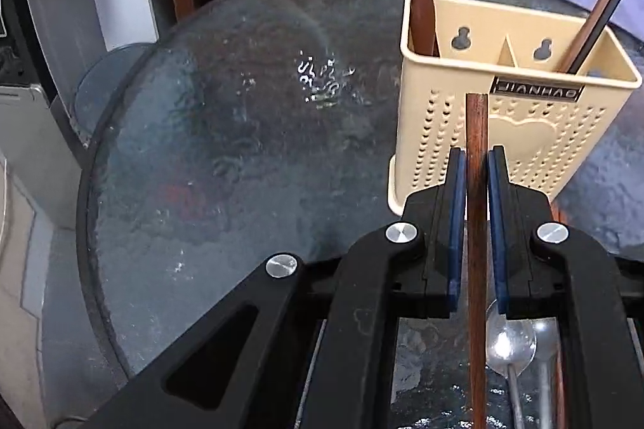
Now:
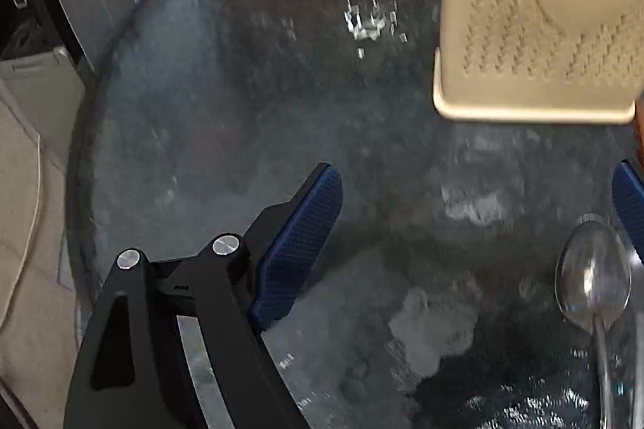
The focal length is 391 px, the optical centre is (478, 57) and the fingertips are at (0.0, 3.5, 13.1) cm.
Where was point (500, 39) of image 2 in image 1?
[441, 168]
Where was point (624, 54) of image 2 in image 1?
[539, 173]
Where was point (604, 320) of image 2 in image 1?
[516, 368]
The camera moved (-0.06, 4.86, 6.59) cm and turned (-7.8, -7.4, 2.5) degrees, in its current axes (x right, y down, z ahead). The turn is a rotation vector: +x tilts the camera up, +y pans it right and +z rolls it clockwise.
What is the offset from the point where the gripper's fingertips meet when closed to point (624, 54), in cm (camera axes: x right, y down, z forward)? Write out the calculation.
Same point in image 1: (539, 173)
Lens distortion: too large to triangulate
Depth ≈ 20.3 cm
Right of the camera ≈ 8.0 cm
Down from the camera ≈ -0.2 cm
Offset = (right, down, depth) - fingertips = (8.0, -0.2, 20.3) - (0.0, 3.5, 13.1) = (8.0, -3.7, 7.2) cm
Is that point where the fingertips would close? no
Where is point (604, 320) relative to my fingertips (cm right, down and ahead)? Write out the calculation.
Same point in image 1: (516, 368)
Lens distortion: too large to triangulate
Depth ≈ 14.8 cm
Right of the camera ≈ 6.0 cm
Down from the camera ≈ 12.5 cm
Offset = (right, down, depth) - fingertips = (6.0, 12.5, 14.8) - (0.0, 3.5, 13.1) = (6.0, 9.0, 1.7) cm
Is that point where the fingertips would close? no
